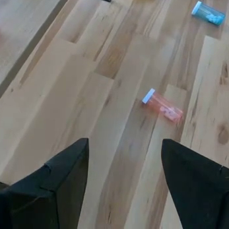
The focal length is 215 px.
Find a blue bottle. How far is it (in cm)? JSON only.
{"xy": [207, 12], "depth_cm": 43.2}
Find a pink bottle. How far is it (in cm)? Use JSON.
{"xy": [162, 106], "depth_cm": 33.8}
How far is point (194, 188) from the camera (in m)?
0.076
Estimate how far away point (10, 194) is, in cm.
3.5
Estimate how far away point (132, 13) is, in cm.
43.1
